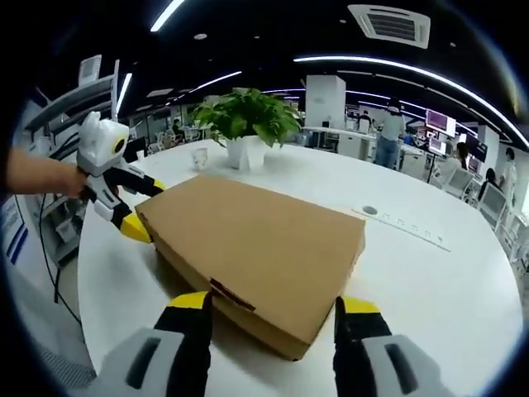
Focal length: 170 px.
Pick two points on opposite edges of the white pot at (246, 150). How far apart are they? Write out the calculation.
Real span ~ 14.4 cm
Edges: (228, 155), (266, 151)
Apparent span = sqrt((266 - 228)**2 + (155 - 151)**2) = 38 px
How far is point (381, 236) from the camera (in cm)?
29.4
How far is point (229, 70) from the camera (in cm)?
375.0
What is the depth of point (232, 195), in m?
0.21
